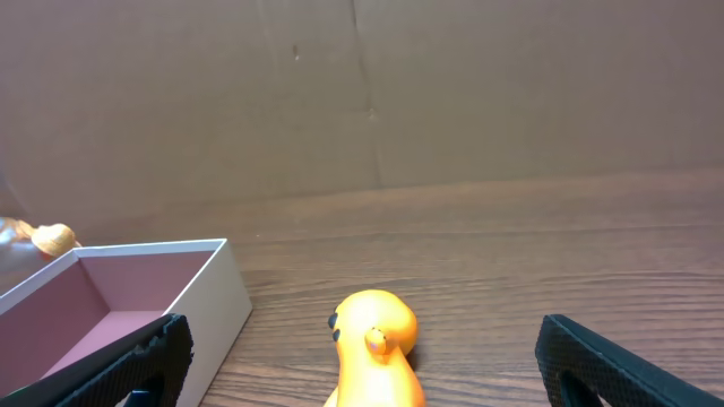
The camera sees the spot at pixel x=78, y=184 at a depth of seventy-five centimetres.
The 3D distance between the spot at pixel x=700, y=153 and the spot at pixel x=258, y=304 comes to sixty-five centimetres.
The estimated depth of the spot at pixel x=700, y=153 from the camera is fifty-three centimetres.
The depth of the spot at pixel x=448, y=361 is thirty centimetres.
